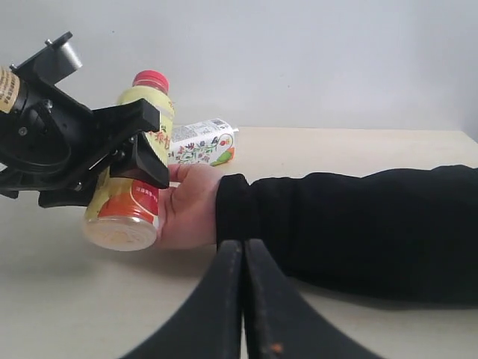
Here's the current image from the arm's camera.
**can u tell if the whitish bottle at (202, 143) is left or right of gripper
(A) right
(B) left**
(B) left

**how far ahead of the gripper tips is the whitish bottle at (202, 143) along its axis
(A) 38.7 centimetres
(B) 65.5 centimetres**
(A) 38.7 centimetres

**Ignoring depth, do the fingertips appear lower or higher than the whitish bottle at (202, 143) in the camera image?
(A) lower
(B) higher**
(A) lower

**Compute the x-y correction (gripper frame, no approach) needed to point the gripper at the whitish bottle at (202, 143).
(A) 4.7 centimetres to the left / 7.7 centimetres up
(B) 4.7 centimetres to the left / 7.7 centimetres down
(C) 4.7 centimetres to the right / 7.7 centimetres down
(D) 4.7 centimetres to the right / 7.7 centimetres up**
(B) 4.7 centimetres to the left / 7.7 centimetres down

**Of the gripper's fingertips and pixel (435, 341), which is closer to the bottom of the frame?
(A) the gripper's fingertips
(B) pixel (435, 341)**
(B) pixel (435, 341)

